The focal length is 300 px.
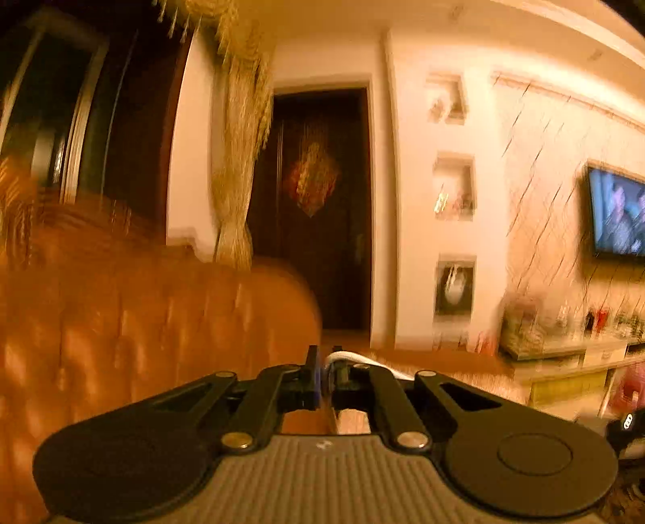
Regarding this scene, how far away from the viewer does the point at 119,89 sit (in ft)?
3.57

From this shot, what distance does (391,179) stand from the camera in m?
1.72

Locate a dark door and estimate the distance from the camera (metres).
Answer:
(323, 202), 1.917 metres

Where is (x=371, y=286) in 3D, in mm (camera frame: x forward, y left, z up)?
(1843, -283, -37)

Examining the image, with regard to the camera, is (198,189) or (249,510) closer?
(249,510)

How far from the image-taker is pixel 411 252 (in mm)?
1713

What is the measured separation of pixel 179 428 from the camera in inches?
2.36

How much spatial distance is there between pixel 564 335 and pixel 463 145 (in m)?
1.36

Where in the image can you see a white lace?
(363, 359)

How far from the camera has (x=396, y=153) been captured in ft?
5.42

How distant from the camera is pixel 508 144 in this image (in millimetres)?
1561

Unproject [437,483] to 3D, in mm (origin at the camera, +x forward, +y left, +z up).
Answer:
(45, -22, -39)

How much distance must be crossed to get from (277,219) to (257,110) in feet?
2.42

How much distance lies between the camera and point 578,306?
1530mm

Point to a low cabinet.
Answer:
(564, 351)

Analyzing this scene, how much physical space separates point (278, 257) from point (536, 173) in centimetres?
187.8

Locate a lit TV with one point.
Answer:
(617, 214)

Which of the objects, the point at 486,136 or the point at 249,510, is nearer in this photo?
the point at 249,510

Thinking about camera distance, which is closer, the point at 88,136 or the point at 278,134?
the point at 88,136

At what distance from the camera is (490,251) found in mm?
1635

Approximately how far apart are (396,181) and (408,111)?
0.47 metres
